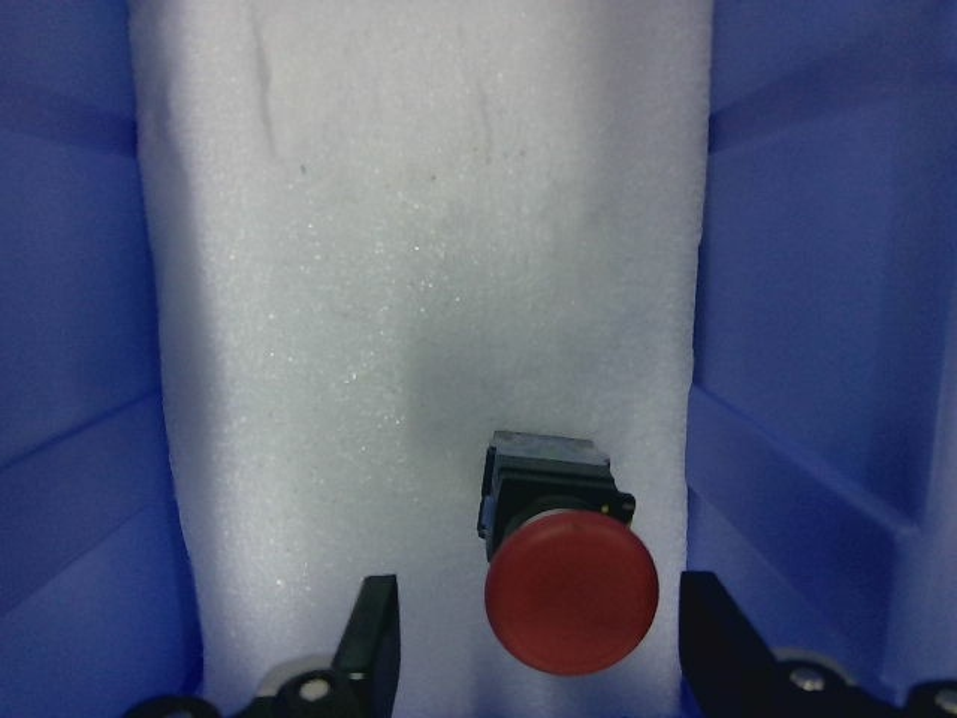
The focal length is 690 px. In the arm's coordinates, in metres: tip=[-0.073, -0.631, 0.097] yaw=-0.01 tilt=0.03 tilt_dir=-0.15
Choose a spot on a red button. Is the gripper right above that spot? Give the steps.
Red button: at (573, 579)
Where the gripper would land: (536, 610)
Offset right in the picture ≈ 0.007 m
Offset up in the picture ≈ 0.013 m
Picture right, in the arm's axes = (cos(yaw), sin(yaw)) = (cos(-0.01), sin(-0.01)) = (1.000, -0.010)
Picture up, in the arm's axes = (-sin(yaw), cos(yaw)) = (0.010, 1.000)
Move = offset right × picture right + offset up × picture up = 0.007 × (1.000, -0.010) + 0.013 × (0.010, 1.000) = (0.007, 0.013) m
New position = tip + move = (-0.073, -0.631) + (0.007, 0.013) = (-0.066, -0.618) m
Distance to move = √(0.007² + 0.013²) = 0.015 m
Lined up (within 0.02 m)? 0.015 < 0.02, so yes
